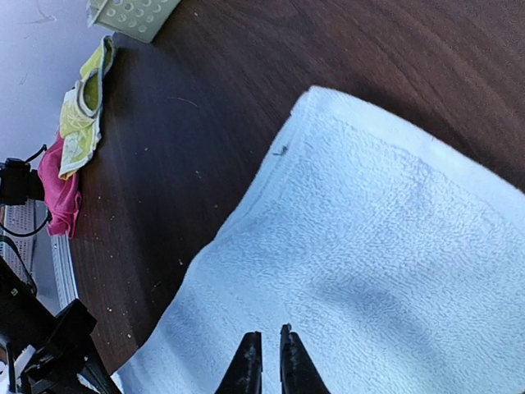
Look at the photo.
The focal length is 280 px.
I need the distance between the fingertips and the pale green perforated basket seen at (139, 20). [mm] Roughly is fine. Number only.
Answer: 343
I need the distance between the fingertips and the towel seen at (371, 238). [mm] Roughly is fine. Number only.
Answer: 64
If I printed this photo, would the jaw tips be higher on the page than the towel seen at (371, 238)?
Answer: no
